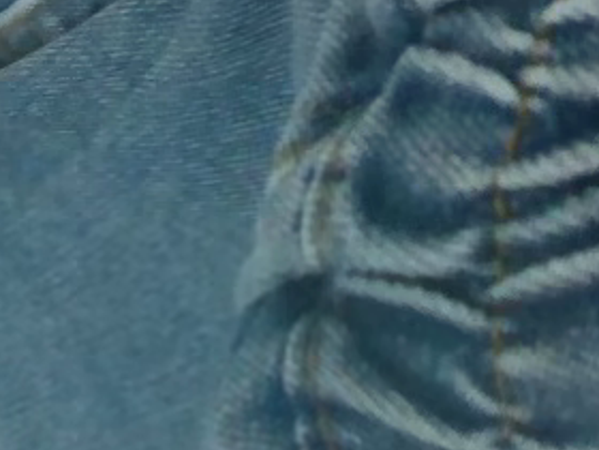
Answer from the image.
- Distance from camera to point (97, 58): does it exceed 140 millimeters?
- yes
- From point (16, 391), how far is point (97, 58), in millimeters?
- 75 millimeters
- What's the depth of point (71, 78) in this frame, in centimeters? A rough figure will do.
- 24 centimeters
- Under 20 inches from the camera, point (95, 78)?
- yes
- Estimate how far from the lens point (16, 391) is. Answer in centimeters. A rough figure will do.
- 26 centimeters
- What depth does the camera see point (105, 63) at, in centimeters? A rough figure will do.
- 23 centimeters
